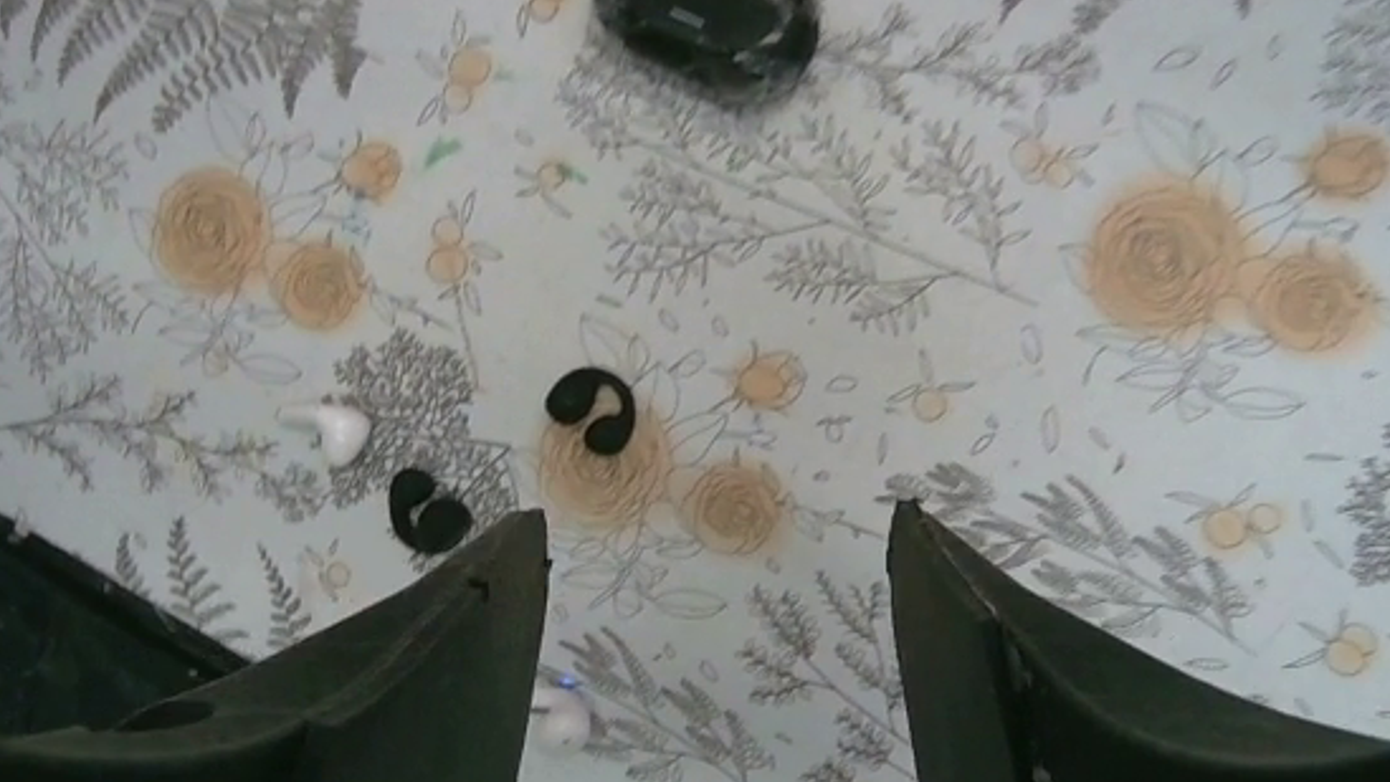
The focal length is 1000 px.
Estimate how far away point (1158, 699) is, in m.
0.079
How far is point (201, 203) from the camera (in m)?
0.315
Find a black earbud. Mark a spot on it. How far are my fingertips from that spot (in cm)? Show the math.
Where the fingertips would meet: pixel (718, 534), depth ≈ 14.9 cm
Black earbud: pixel (570, 396), depth ≈ 29.0 cm
Forward = object depth − fingertip depth = 29.0 − 14.9 = 14.1 cm
Right of the fingertips ≈ -4.4 cm
Down from the fingertips ≈ -2.2 cm
Distance = √(forward² + right² + down²) = √(14.1² + (-4.4)² + (-2.2)²) = 14.9 cm
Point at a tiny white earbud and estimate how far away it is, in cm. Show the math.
Pixel: (560, 717)
Opposite edges: (562, 689), (562, 755)
Span in the image = 755 − 689 = 66 px
Real span ≈ 2.0 cm
Distance from the camera = focal length × real span / span in the image = 1000 × 2.0 / 66 = 30.3 cm
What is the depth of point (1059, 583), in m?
0.283
